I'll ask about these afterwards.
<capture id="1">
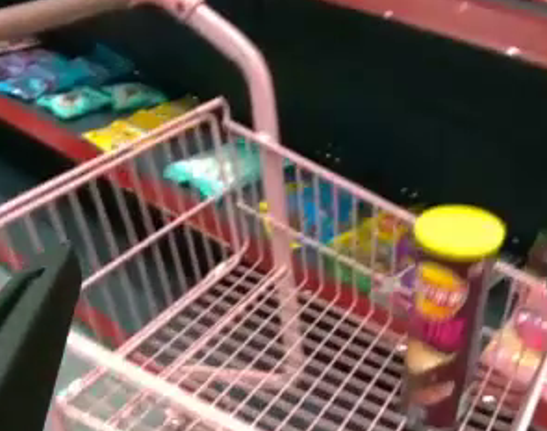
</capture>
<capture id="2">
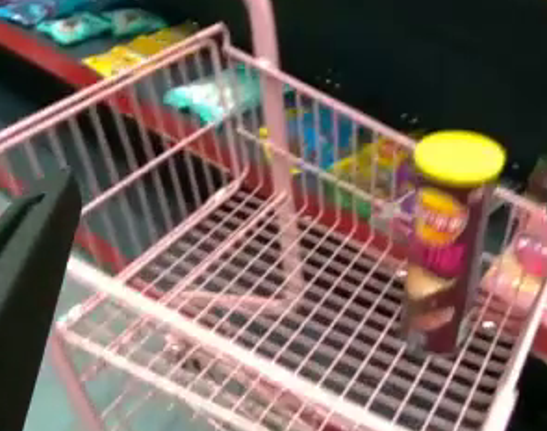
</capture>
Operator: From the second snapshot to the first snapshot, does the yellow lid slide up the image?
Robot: no
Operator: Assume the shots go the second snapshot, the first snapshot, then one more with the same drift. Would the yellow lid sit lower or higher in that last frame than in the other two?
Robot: lower
